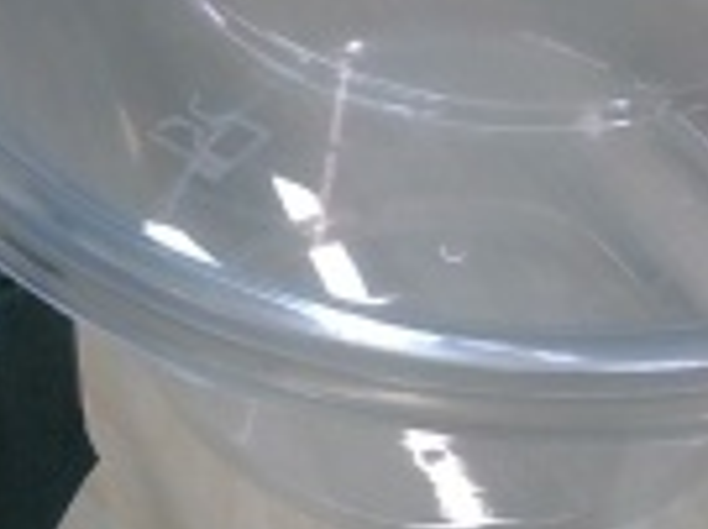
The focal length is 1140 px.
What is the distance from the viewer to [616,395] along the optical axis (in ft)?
0.202

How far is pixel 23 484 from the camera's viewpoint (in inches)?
3.23

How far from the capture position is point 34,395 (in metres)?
0.082

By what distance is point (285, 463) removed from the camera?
0.533 ft

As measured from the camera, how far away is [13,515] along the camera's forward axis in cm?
8.1

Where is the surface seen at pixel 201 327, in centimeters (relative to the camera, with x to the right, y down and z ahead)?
(-0.8, 0.3, 6.2)

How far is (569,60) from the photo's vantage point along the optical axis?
134 mm

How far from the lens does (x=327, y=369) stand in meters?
0.061

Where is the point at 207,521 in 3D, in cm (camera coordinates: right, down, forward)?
(-2.0, 3.5, 16.0)

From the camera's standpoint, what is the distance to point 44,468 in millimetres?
85

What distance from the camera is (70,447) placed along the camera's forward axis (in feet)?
0.289
